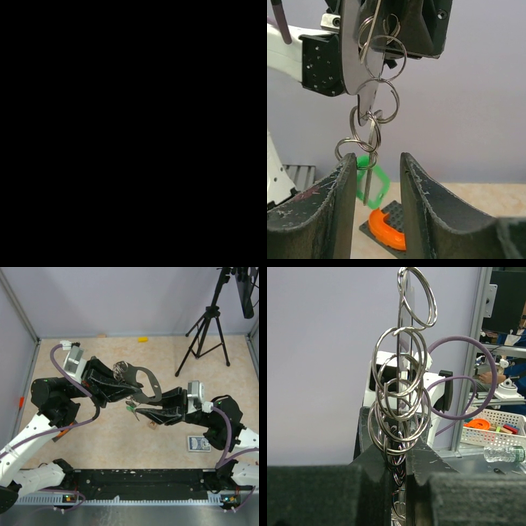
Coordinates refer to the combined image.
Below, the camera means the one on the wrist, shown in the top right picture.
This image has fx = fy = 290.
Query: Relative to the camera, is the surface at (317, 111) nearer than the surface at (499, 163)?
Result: yes
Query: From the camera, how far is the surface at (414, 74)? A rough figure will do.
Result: around 75 cm
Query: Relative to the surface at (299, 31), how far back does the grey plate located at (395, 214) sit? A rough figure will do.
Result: around 36 cm
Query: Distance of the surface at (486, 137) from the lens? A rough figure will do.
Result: around 87 cm
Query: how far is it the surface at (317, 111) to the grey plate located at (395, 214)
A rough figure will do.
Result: around 33 cm
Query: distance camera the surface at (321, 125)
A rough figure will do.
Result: around 77 cm
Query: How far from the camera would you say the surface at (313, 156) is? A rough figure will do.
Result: around 81 cm
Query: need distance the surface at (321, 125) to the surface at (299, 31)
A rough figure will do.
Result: around 48 cm
